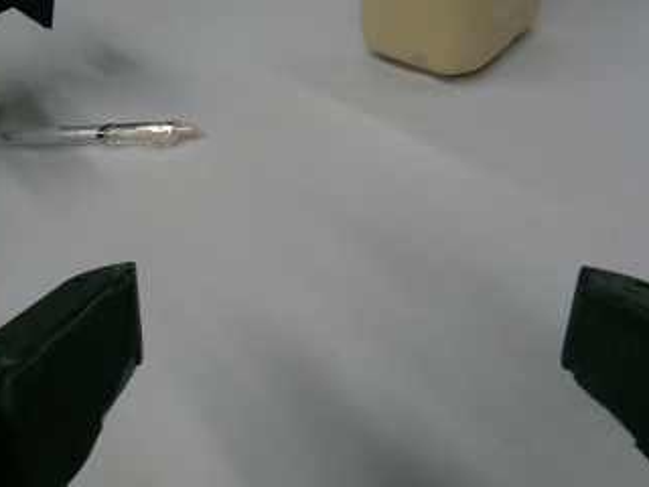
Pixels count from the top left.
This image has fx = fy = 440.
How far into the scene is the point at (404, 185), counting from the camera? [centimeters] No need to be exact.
approx. 20 centimeters
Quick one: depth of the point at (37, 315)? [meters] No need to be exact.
approx. 0.06 meters
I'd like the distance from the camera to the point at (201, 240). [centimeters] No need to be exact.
approx. 21 centimeters
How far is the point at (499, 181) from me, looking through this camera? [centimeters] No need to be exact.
approx. 19 centimeters
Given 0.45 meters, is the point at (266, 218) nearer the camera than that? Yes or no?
yes
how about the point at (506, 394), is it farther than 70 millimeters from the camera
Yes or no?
yes
